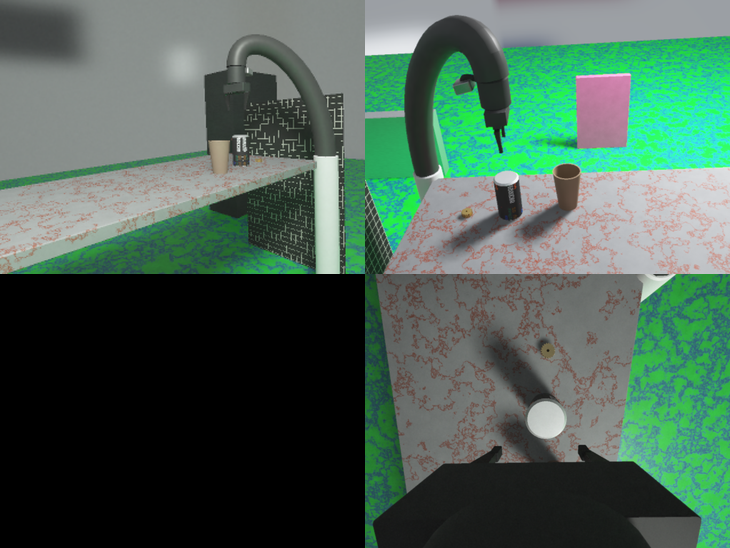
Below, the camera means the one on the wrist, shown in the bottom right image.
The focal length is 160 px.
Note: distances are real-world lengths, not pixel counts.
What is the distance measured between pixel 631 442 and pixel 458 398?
1.051 metres

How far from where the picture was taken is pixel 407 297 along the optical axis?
0.318m

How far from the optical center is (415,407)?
0.359 meters

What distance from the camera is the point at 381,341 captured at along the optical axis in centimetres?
89.2

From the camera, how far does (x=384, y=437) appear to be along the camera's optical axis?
99.4 centimetres

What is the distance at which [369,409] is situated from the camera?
95.8 cm

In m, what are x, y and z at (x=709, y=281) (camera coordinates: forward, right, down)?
(0.911, 0.859, -0.690)

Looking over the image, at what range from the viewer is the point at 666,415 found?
103.9cm

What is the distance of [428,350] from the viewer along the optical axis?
338 mm

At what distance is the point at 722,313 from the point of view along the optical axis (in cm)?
94.3

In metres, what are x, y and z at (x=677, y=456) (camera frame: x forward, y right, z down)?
(1.093, 0.853, 0.298)

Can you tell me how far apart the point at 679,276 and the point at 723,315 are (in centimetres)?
32.9

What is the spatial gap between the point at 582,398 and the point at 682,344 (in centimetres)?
97.8

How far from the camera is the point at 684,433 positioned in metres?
1.065

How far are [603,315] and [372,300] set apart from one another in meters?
1.267

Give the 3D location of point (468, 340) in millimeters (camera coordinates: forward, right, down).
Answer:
(337, -169, -151)

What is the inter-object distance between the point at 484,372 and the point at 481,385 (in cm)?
3.0
